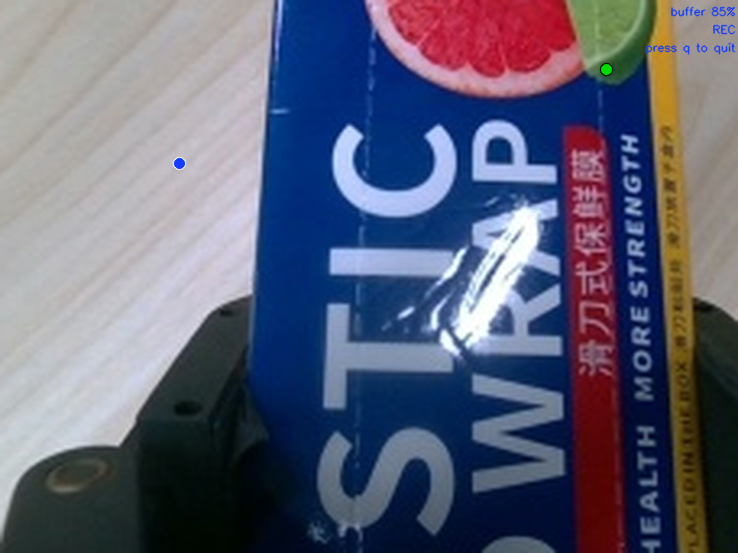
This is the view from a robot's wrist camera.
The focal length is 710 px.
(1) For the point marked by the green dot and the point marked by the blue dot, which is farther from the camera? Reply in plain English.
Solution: Comparing the point marked by the green dot with the point marked by the blue dot, the object at greater depth is the point marked by the blue dot.
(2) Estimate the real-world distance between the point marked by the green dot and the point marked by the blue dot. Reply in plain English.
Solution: Taking depth into account, the point marked by the green dot and the point marked by the blue dot are 11.6 centimetres apart.
